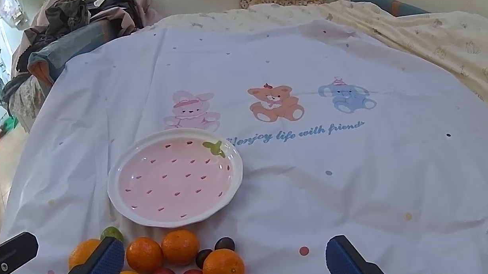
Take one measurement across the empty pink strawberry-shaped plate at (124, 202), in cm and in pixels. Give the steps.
Physical span ≈ 19.8 cm
Edge pixels: (109, 196), (241, 159)
Apparent span = √((241 - 109)² + (196 - 159)²) = 137 px
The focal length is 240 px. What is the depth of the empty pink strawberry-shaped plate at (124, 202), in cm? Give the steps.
Distance = focal length × physical span / apparent span = 240 × 19.8 / 137 = 34.7 cm
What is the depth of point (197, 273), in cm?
24.0
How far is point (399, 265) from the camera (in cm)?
20.5
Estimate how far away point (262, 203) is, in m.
0.310
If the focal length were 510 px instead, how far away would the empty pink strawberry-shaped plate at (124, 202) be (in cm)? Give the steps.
Distance = focal length × physical span / apparent span = 510 × 19.8 / 137 = 73.7 cm
